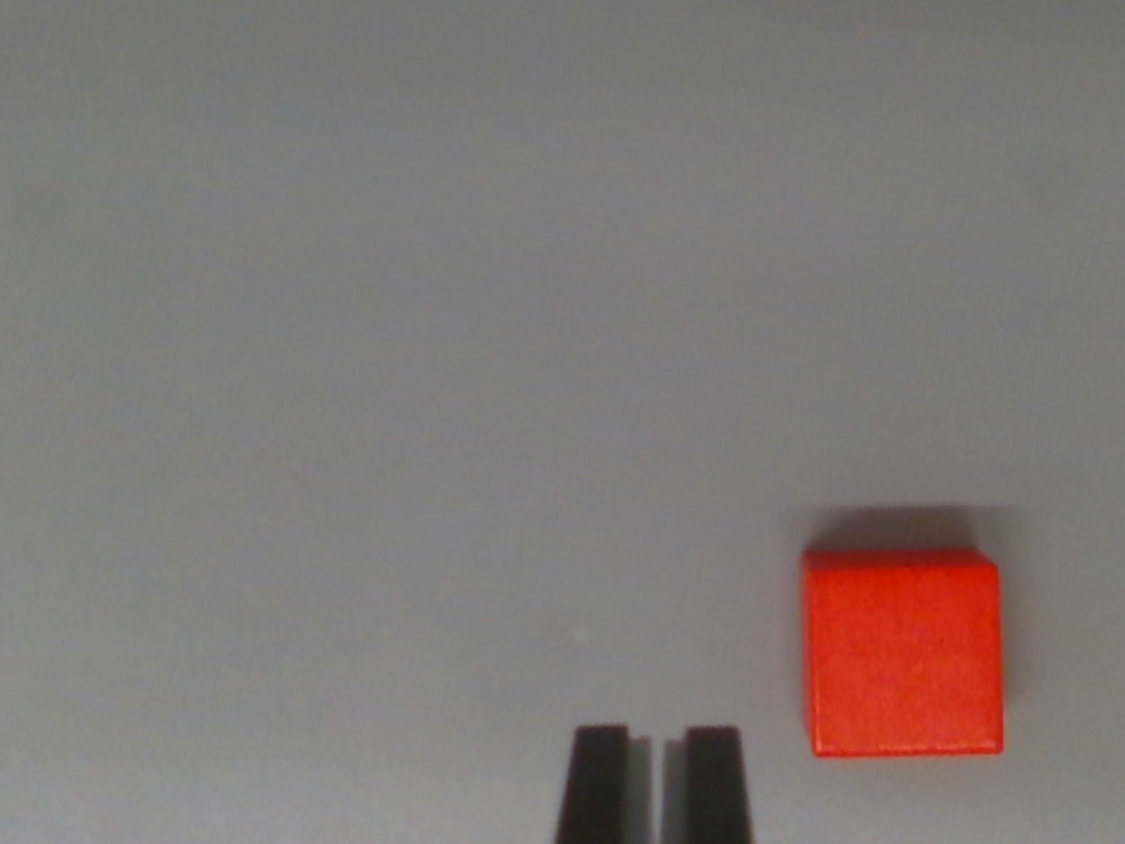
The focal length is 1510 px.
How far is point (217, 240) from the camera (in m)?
0.37
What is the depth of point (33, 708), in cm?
37.1
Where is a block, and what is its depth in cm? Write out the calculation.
Location: (897, 621)
Opposite edges: (900, 552), (905, 756)
Apparent size = √((905 − 900)² + (756 − 552)²) = 204 px
Actual size ≈ 4.6 cm
Depth = focal length × actual size ÷ apparent size = 1510 × 4.6 ÷ 204 = 34.0 cm
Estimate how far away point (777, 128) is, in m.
0.37
